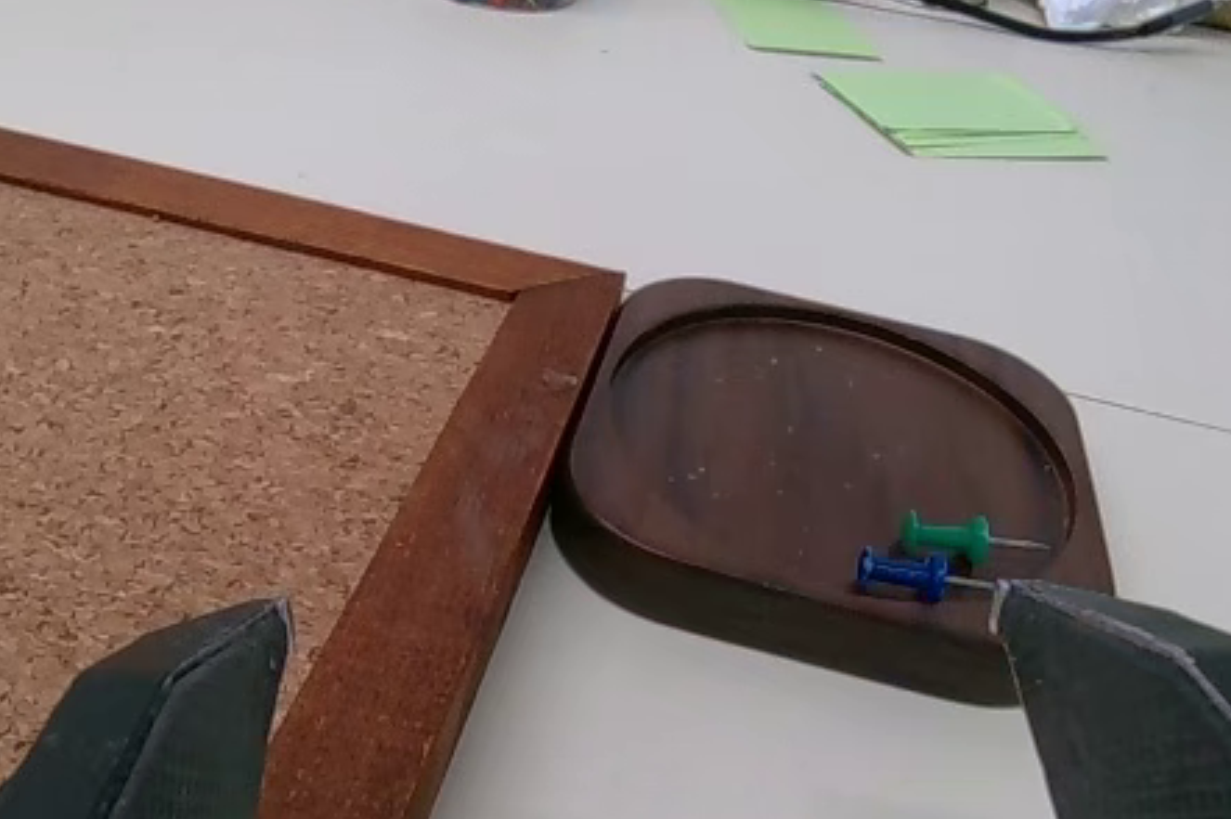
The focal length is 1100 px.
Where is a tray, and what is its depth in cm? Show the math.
Pixel: (778, 444)
Endpoints: (571, 422), (1105, 555)
Size in the image = sqrt((1105 - 571)**2 + (555 - 422)**2) = 550 px
True size ~ 9.0 cm
Depth = focal length * true size / size in the image = 1100 * 9.0 / 550 = 18.0 cm
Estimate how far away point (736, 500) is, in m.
0.178
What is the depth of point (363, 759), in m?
0.123
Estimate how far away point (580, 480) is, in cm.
17.0
